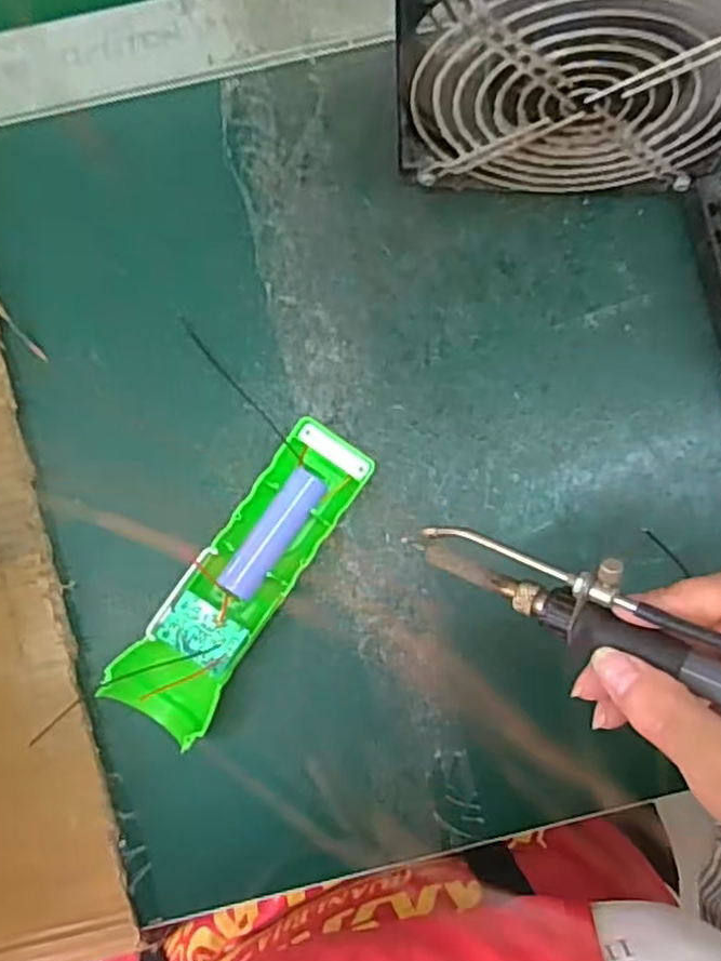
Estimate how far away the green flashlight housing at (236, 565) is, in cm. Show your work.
Edges: (331, 429), (145, 717)
Actual span ≈ 16.3 cm
Span in the image = √((331 - 145)² + (717 - 429)²) = 343 px
Focal length ≈ 760 px
Depth = focal length · actual span / span in the image = 760 · 16.3 / 343 = 36.1 cm
